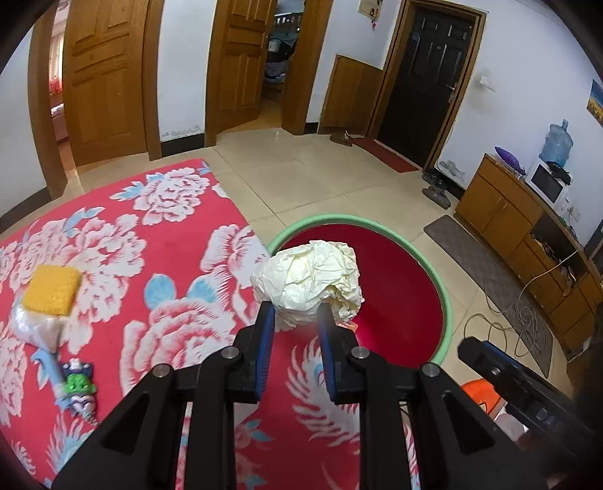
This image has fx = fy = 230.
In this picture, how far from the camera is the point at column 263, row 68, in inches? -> Around 72.7 in.
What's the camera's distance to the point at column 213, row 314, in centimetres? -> Around 17.6 cm.
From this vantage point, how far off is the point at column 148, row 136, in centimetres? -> Around 125.2 cm.
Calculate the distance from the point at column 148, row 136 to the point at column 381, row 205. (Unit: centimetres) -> Around 169.5 cm.
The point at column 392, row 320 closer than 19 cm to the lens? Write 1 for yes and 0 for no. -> 0
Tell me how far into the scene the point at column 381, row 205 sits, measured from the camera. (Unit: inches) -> Around 55.5 in.
